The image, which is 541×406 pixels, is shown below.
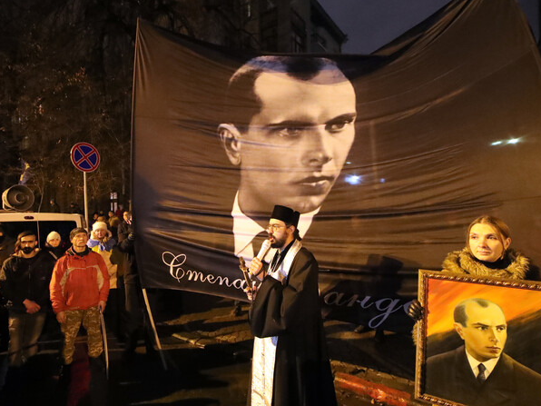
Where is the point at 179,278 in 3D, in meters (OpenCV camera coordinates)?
(-0.92, 0.76, 3.70)

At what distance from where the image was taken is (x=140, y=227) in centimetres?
374

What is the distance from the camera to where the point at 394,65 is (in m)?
3.31

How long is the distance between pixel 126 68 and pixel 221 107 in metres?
10.3

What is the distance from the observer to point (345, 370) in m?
4.72

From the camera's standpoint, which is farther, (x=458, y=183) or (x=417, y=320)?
(x=458, y=183)

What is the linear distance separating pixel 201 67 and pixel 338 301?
2.60m

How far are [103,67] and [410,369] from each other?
12.3 meters

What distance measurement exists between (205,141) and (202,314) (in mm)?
4644

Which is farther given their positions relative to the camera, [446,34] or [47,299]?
[47,299]

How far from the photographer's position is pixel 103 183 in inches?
556

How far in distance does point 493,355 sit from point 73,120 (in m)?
13.0

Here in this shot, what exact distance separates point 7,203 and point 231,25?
9079mm

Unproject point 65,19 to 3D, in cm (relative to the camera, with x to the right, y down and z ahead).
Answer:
(-651, -582, 1167)

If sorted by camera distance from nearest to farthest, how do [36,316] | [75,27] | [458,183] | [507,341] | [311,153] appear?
[507,341], [458,183], [311,153], [36,316], [75,27]

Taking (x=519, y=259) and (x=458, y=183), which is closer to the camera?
(x=519, y=259)

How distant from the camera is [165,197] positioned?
3762 millimetres

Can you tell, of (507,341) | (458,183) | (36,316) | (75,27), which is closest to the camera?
(507,341)

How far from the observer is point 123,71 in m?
12.5

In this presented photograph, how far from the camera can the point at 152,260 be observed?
3721 millimetres

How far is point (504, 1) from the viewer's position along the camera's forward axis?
9.45 ft

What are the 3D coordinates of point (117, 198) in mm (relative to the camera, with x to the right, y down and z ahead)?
(-9083, -267, 21735)

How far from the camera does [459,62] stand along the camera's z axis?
119 inches
